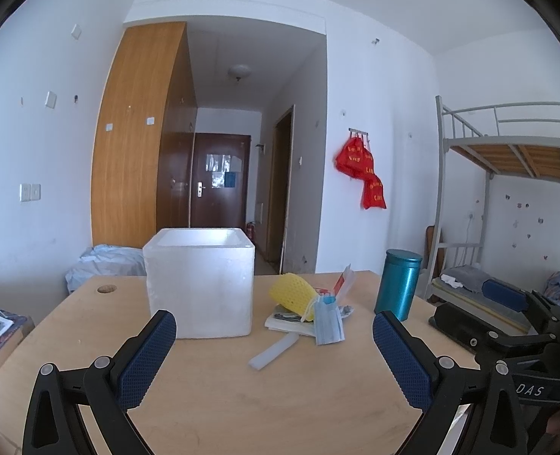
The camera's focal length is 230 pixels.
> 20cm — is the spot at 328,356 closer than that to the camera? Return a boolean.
false
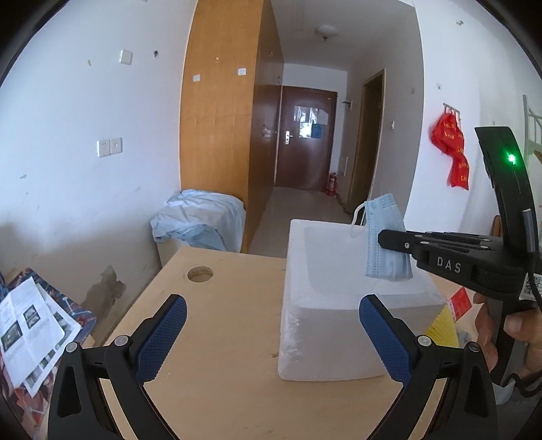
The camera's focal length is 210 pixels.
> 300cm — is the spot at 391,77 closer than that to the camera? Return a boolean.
true
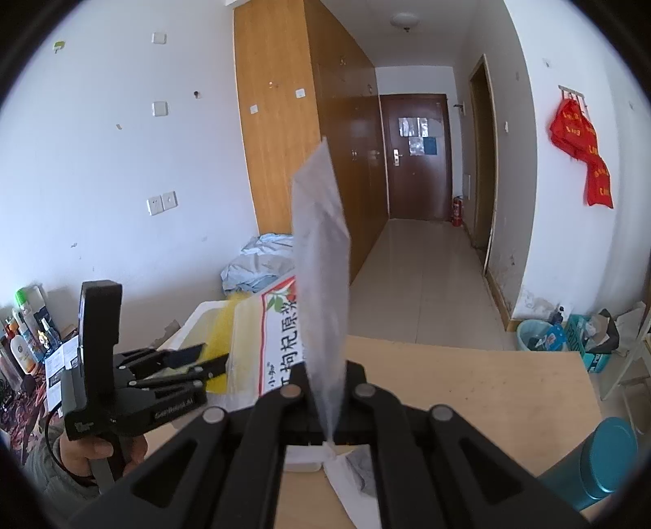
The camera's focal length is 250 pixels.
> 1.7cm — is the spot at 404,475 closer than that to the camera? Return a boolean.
false
